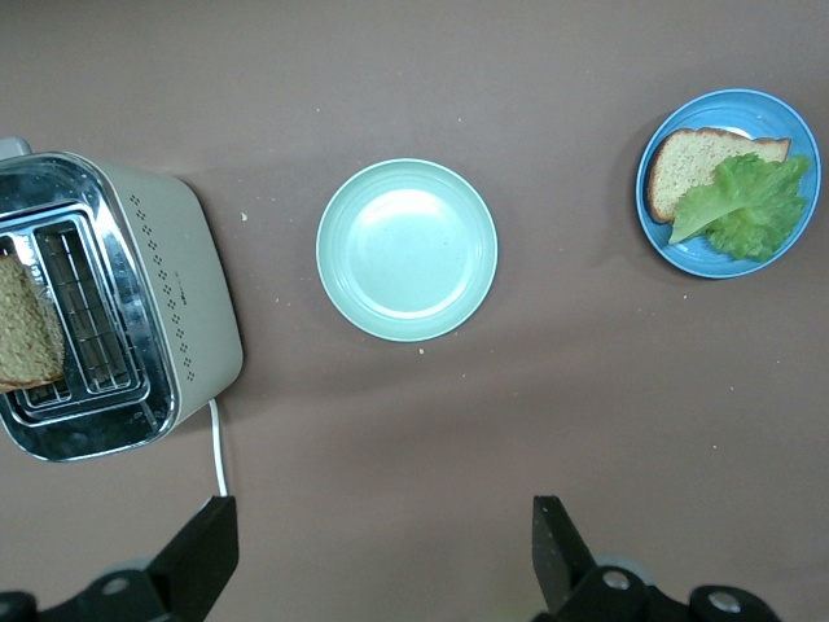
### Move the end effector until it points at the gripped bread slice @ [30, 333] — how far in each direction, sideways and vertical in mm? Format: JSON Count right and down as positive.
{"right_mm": -304, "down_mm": -27}

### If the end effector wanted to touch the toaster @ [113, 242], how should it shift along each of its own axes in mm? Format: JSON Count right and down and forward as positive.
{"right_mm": -231, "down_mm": -100, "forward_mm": 237}

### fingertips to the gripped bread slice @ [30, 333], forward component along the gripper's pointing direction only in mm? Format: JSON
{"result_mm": 240}

